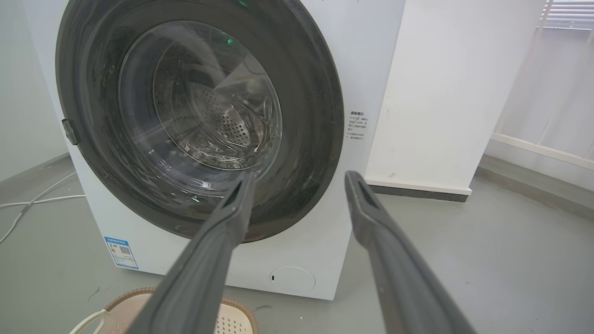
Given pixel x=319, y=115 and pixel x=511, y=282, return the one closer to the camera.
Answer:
Pixel x=319, y=115.
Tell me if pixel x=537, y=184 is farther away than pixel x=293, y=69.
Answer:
Yes.
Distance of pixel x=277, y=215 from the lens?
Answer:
About 44.7 cm.
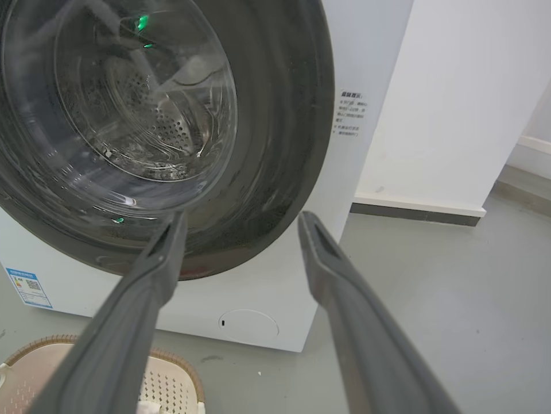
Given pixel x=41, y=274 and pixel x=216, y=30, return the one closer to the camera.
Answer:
Pixel x=216, y=30.
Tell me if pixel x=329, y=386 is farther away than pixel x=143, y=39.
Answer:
Yes.
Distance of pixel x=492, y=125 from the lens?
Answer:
About 95.1 cm.
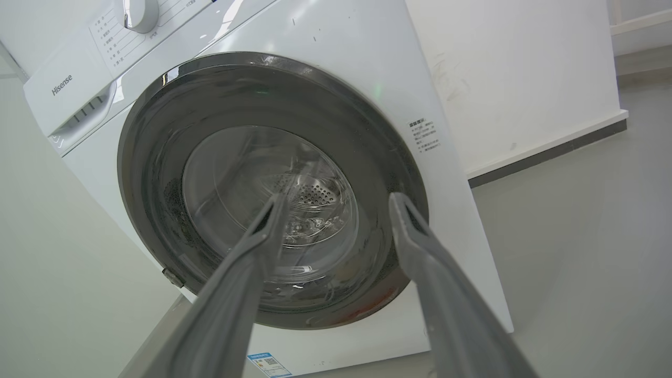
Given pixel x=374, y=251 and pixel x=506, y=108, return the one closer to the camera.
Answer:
Pixel x=374, y=251.
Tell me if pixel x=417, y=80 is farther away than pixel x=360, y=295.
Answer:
No.
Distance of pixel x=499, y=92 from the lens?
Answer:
About 88.5 cm.
